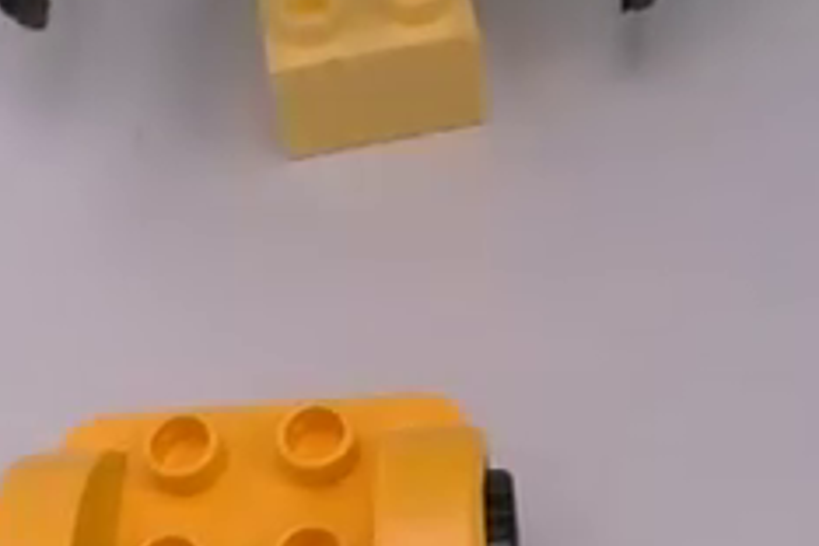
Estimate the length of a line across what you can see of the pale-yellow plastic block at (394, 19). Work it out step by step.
True size ≈ 3.1 cm
Opposite edges: (266, 43), (469, 6)
Apparent size = √((469 − 266)² + (43 − 6)²) = 206 px
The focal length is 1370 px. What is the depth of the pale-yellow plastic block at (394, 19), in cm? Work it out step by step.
Depth = focal length × true size / apparent size = 1370 × 3.1 / 206 = 20.6 cm
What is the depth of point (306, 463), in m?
0.155
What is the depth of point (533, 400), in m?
0.185
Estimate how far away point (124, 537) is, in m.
0.157
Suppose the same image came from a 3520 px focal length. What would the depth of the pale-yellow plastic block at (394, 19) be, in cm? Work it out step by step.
Depth = focal length × true size / apparent size = 3520 × 3.1 / 206 = 53.0 cm
